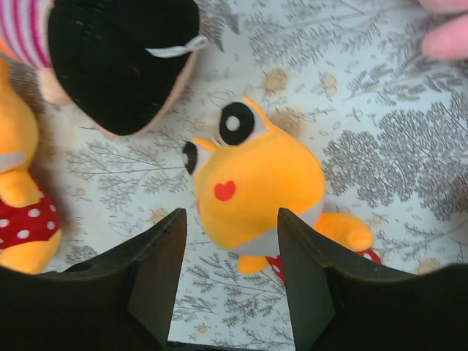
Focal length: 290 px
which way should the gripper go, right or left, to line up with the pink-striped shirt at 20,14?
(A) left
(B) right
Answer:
A
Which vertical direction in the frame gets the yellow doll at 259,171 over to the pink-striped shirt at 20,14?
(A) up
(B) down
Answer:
A
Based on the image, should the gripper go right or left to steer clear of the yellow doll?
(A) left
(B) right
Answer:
A
